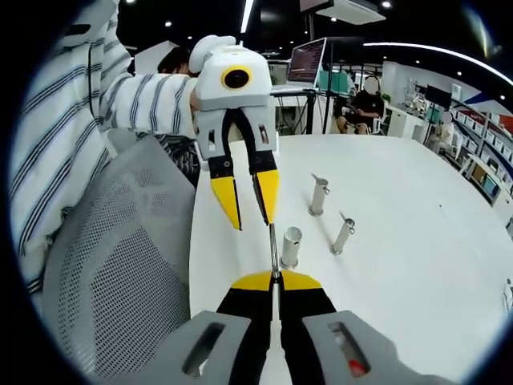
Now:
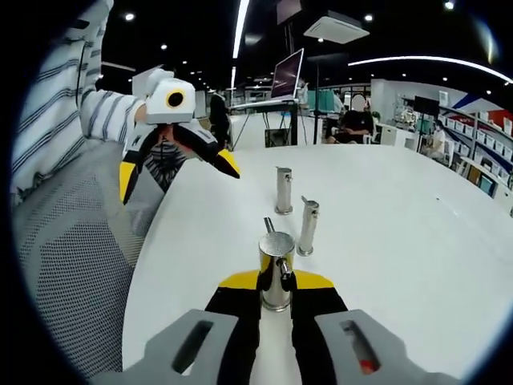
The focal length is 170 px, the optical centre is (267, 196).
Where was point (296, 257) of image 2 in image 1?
[329, 255]
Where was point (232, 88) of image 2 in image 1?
hidden
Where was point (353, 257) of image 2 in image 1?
[369, 257]
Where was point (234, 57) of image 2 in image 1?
[242, 31]
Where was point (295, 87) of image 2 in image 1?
[316, 77]
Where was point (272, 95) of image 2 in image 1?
[289, 78]
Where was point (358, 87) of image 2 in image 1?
[369, 66]
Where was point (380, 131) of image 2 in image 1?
[390, 115]
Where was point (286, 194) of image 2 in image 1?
[321, 201]
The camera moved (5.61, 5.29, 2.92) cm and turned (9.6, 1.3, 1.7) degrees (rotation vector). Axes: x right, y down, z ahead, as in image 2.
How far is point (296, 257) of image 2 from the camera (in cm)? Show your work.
Same point in image 1: (329, 255)
Lens distortion: too large to triangulate
Estimated depth ≈ 17.7 cm
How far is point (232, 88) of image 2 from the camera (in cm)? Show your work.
Same point in image 1: hidden, so can't triangulate
Estimated depth ≈ 451.1 cm
